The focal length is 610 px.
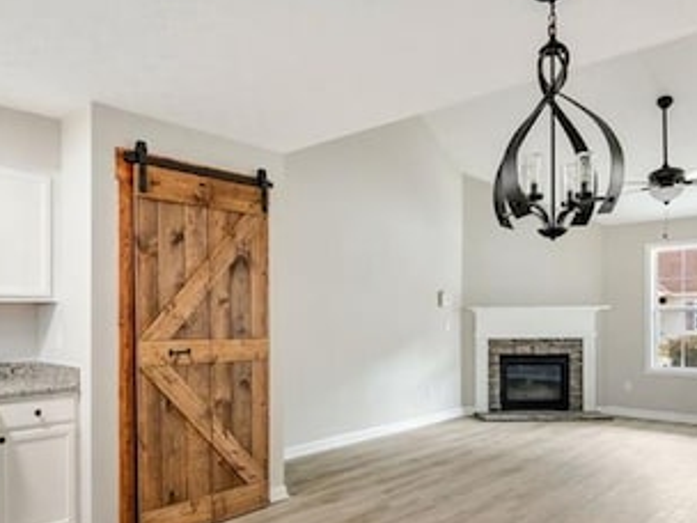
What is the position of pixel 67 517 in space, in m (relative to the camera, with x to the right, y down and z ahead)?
(-1.60, 1.46, 3.26)

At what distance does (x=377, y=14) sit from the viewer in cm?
260

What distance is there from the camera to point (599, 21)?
8.96ft

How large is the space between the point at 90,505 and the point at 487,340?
223 inches

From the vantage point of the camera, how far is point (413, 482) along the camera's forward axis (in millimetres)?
4730

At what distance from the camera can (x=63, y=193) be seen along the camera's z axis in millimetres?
3603

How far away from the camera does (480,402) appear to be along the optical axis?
7.84 m

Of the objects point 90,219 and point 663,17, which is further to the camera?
point 90,219

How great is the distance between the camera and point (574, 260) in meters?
8.32

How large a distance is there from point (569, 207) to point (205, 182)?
7.42 feet

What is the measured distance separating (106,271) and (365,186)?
3439 mm

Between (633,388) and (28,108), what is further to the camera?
(633,388)

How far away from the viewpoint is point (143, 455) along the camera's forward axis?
3460mm

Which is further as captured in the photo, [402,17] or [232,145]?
[232,145]

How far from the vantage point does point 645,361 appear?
26.4 feet

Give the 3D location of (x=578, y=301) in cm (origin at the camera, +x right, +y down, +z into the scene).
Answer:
(303, 57, 834)

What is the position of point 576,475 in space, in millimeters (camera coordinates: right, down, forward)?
(1857, 1783, 5046)

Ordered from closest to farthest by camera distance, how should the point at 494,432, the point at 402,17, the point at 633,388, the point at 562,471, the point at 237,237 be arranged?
the point at 402,17
the point at 237,237
the point at 562,471
the point at 494,432
the point at 633,388

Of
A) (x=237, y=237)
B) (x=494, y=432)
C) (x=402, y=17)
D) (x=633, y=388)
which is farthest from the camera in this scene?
(x=633, y=388)

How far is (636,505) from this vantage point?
4.29 m

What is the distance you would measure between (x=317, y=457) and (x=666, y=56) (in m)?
4.37

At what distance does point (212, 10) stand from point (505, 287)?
21.0 feet

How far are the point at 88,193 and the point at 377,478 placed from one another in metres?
3.08
